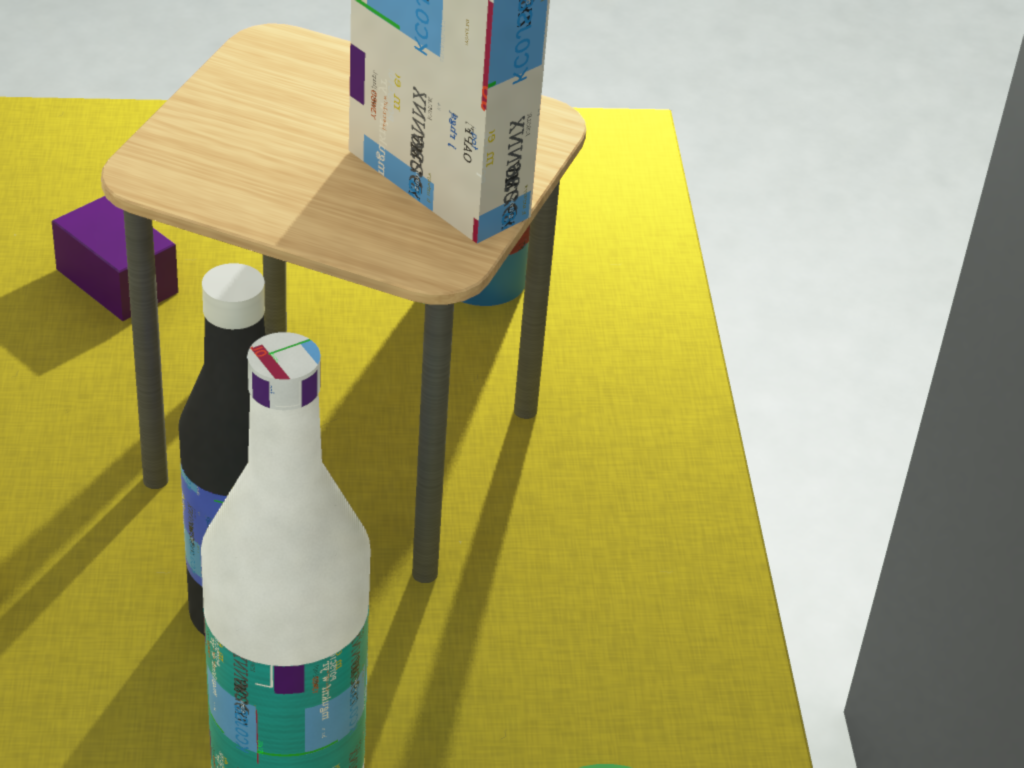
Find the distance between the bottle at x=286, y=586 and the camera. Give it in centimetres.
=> 90 cm
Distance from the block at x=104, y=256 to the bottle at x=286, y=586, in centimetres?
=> 47 cm
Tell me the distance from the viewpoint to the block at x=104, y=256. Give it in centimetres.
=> 131 cm
